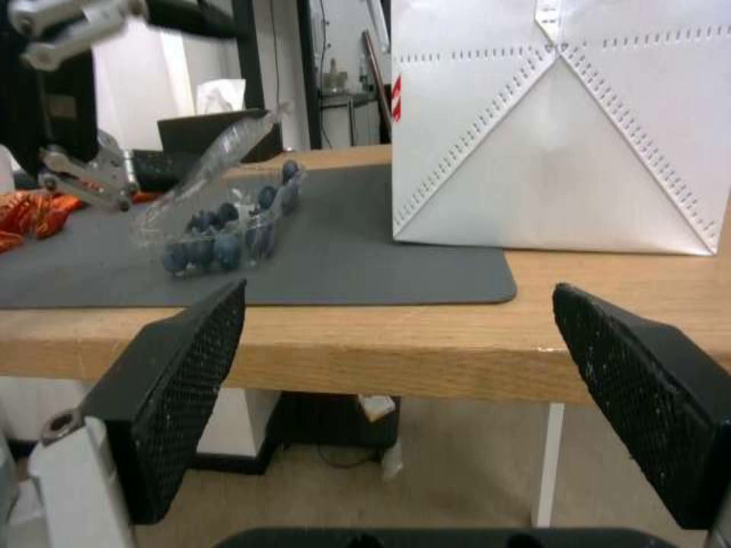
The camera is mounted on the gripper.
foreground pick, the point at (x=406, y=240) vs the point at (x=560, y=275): the point at (x=560, y=275)
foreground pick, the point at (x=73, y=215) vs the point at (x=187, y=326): the point at (x=187, y=326)
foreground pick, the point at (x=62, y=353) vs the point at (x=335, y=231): the point at (x=62, y=353)
